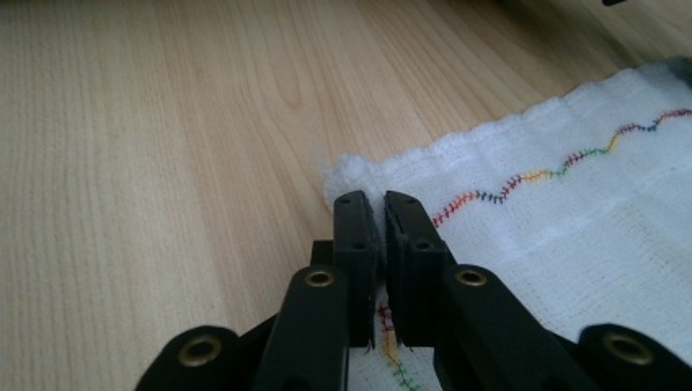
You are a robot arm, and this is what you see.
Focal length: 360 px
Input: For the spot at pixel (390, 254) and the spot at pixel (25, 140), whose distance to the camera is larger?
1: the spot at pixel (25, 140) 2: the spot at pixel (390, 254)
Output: 1
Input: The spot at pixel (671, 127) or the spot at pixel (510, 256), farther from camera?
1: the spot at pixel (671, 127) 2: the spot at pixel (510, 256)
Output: 1
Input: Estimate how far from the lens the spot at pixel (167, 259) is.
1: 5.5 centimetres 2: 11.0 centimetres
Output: 2
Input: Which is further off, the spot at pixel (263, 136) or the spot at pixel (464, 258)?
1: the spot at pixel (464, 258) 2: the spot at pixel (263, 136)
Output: 2
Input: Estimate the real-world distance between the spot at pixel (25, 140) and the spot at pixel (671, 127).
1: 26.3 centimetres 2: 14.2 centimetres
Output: 1
